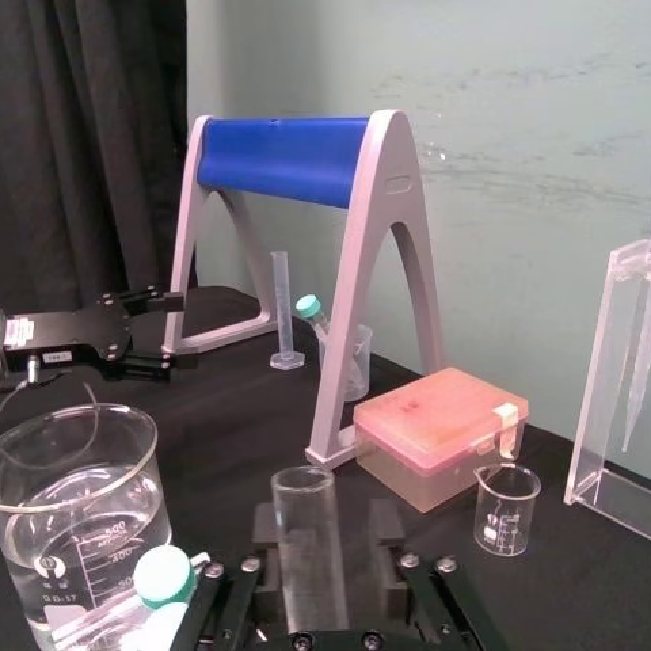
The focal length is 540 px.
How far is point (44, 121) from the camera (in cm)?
104.1
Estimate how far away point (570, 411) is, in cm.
75.1
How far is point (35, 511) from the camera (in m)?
0.247
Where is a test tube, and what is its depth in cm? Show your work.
Location: (284, 360)
Edges: (287, 254), (287, 369)
Apparent size = 369 - 254 = 115 px
Physical size ≈ 13.4 cm
Distance = focal length · physical size / apparent size = 540 · 13.4 / 115 = 62.9 cm
